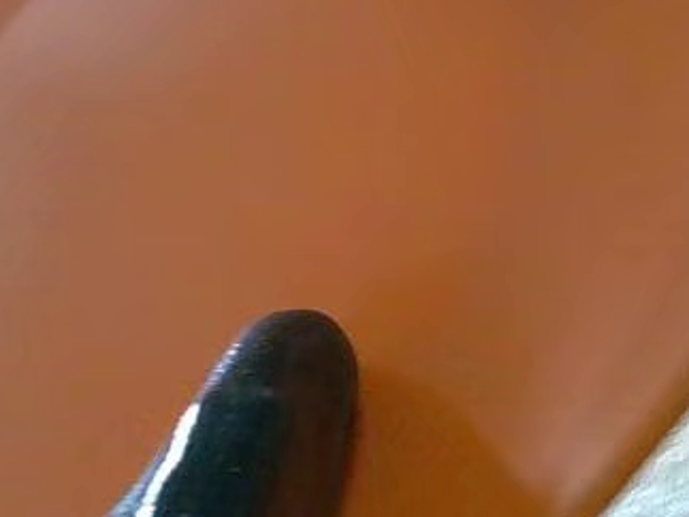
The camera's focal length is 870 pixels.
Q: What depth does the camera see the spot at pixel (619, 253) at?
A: Roughly 0.091 m
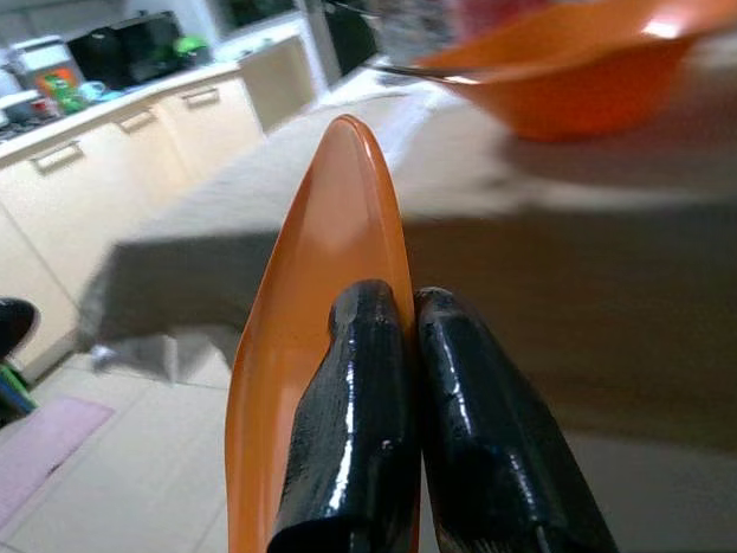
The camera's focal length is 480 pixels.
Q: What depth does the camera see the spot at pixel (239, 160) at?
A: Roughly 0.515 m
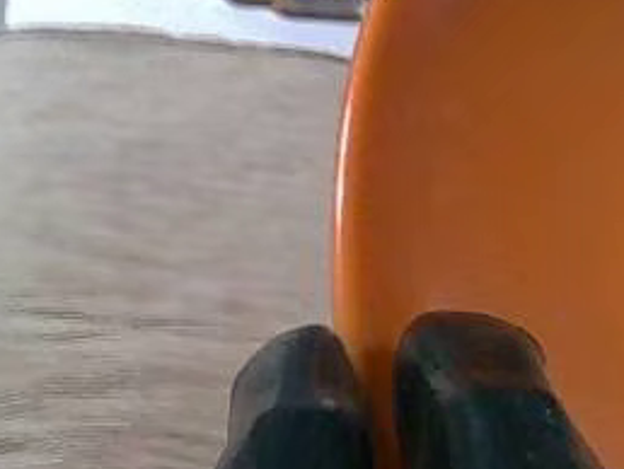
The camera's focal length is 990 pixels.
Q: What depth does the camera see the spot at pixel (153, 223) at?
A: Roughly 0.287 m
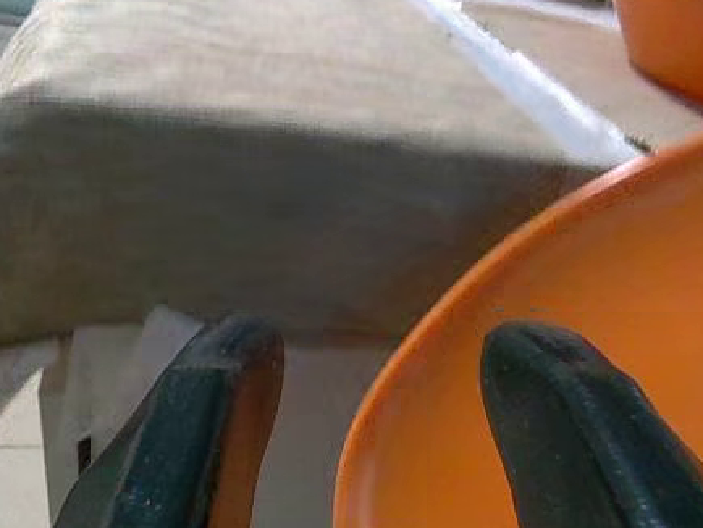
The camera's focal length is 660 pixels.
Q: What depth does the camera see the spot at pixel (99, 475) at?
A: Roughly 0.064 m
